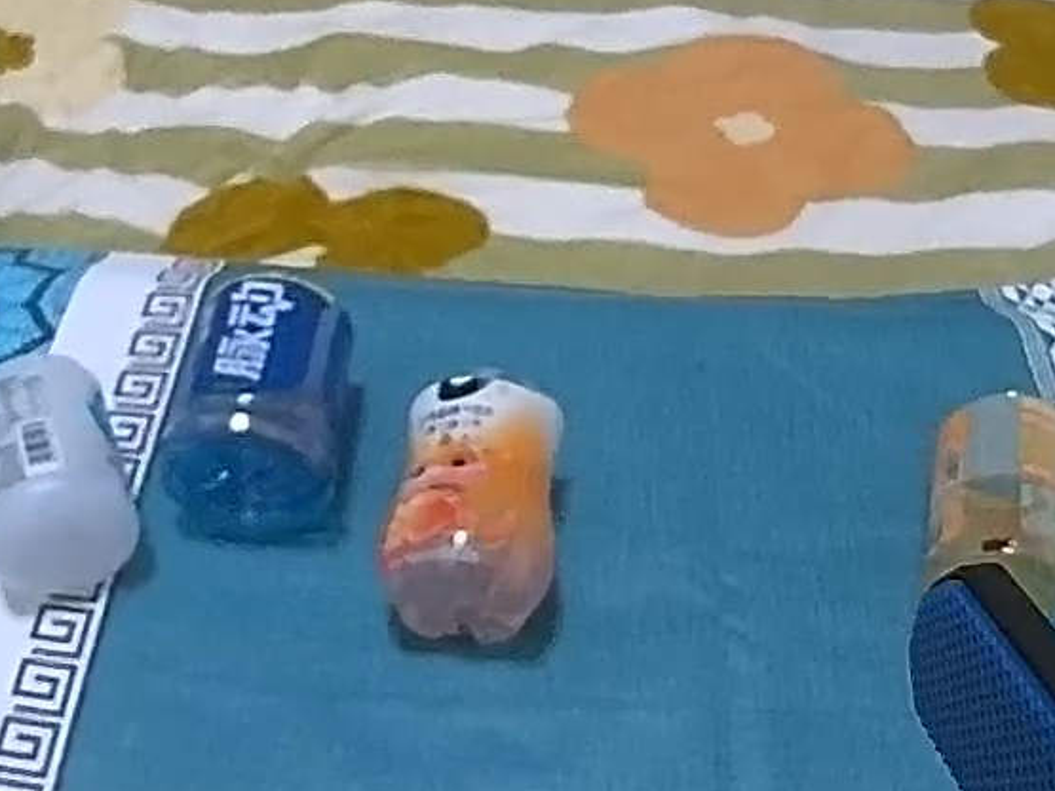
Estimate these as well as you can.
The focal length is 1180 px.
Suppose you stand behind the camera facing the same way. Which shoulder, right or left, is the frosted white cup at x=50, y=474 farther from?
Right
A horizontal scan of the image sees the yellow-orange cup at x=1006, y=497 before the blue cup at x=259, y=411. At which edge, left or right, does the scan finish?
Left
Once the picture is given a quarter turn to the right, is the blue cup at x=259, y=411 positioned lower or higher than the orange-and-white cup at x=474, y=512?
Higher
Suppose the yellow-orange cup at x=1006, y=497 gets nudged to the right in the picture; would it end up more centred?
No
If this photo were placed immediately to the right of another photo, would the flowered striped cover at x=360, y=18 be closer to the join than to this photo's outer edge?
Yes
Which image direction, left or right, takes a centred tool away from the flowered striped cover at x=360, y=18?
Right
